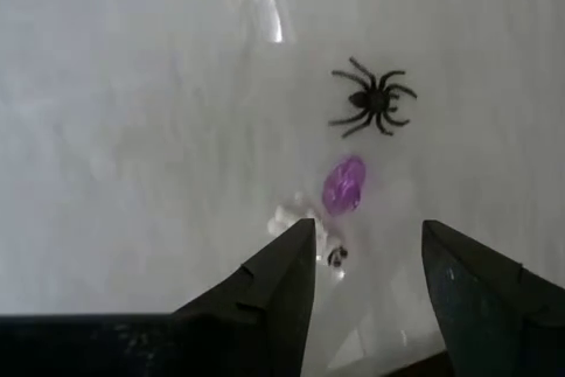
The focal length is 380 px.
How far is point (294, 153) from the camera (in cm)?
14.4
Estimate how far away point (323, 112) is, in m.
0.143
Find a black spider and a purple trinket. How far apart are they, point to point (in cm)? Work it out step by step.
Black spider: at (370, 98), depth ≈ 14.4 cm
Purple trinket: at (344, 182), depth ≈ 15.0 cm
Offset in the image plane ≈ 3.4 cm
Depth offset = 15.0 - 14.4 = 0.6 cm
Total distance = sqrt(offset in the image plane^2 + depth offset^2) = sqrt(3.4^2 + 0.6^2) = 3.5 cm
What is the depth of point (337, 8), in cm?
13.5
